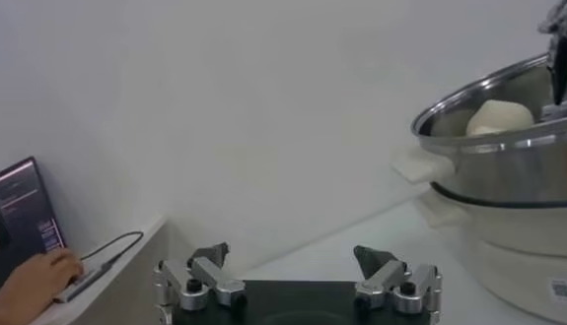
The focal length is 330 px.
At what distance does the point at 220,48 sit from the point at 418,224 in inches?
20.39

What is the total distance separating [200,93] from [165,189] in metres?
0.232

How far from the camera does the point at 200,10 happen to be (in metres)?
0.644

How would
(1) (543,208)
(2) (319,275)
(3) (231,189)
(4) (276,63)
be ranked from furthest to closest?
(3) (231,189), (4) (276,63), (2) (319,275), (1) (543,208)

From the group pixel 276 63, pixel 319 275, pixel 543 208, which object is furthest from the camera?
pixel 276 63

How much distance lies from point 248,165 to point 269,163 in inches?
1.87

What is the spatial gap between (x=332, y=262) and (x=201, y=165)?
344 mm

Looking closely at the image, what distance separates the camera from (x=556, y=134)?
258mm

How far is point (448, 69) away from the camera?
0.656m

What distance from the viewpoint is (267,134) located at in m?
0.692

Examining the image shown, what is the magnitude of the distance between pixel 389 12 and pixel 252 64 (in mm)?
284

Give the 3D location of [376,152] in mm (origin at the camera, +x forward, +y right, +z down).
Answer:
(693, 197, -22)

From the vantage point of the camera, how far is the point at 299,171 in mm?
706

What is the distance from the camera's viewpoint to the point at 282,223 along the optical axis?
73.2cm

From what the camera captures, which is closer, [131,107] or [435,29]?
[435,29]

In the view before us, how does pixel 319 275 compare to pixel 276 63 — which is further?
pixel 276 63

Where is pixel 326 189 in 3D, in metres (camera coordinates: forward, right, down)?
(0.713, 0.095, 0.060)

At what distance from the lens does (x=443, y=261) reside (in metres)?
0.495

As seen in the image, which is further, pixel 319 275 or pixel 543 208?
pixel 319 275

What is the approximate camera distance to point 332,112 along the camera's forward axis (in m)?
0.679

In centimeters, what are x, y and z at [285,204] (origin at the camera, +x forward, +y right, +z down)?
(72.3, 0.4, 9.4)

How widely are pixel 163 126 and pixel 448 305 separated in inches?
24.03

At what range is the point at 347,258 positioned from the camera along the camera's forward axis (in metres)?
0.617
